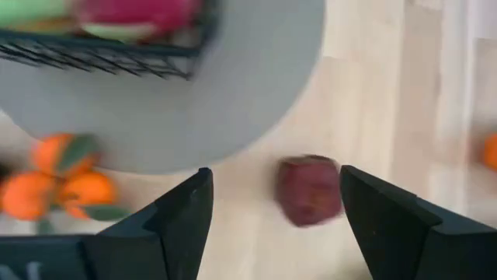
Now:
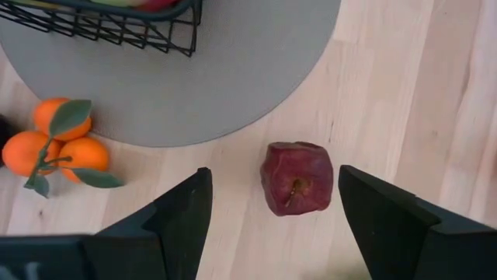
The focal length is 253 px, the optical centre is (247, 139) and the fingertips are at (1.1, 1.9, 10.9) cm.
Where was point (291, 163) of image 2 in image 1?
[307, 177]
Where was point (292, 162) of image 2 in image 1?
[308, 175]
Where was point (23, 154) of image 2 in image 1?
[24, 197]
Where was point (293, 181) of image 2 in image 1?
[310, 193]
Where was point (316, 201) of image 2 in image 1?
[329, 209]
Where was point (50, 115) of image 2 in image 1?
[51, 153]
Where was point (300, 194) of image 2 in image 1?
[315, 204]
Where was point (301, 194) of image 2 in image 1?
[316, 203]
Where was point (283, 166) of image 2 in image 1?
[300, 180]
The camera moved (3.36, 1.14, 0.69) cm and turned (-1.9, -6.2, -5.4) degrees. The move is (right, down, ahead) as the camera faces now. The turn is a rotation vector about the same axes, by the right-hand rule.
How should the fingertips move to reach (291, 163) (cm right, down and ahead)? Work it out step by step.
Same point in image 1: (307, 177)
Lens distortion: small
Without the rotation = (307, 177) rotated by (1.9, 6.2, 5.4) degrees = (333, 176)
Disparity in x = 333 - 291 = 42 px
Pixels from centre = 333 - 247 = 86 px
Depth = (focal length × move right - pixels from centre × move ahead) / disparity = (253 × 3.36 - 86 × 0.69) / 42 = (850.08 - 59.34) / 42 = 790.74 / 42 = 18.8 cm
Right of the camera = (x - centre x) × depth / focal length = (291 - 247) × 18.8 / 253 = 3.3 cm
Down from the camera = (y - centre y) × depth / focal length = (163 - 139) × 18.8 / 253 = 1.8 cm
Offset = (right, down, depth) - fingertips = (3.3, 1.8, 18.8) - (1.1, 1.9, 10.9) = (2.2, -0.1, 7.9) cm
Between the fingers? no
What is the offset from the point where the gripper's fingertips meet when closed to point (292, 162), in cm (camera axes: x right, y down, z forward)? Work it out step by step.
Same point in image 1: (308, 175)
Lens distortion: small
Without the rotation = (308, 175) rotated by (1.9, 6.2, 5.4) degrees = (334, 175)
Disparity in x = 334 - 292 = 42 px
Pixels from centre = 334 - 247 = 87 px
Depth = (focal length × move right - pixels from centre × move ahead) / disparity = (253 × 3.36 - 87 × 0.69) / 42 = (850.08 - 60.03) / 42 = 790.05 / 42 = 18.8 cm
Right of the camera = (x - centre x) × depth / focal length = (292 - 247) × 18.8 / 253 = 3.3 cm
Down from the camera = (y - centre y) × depth / focal length = (162 - 139) × 18.8 / 253 = 1.7 cm
Offset = (right, down, depth) - fingertips = (3.3, 1.7, 18.8) - (1.1, 1.9, 10.9) = (2.2, -0.2, 7.9) cm
Between the fingers? no
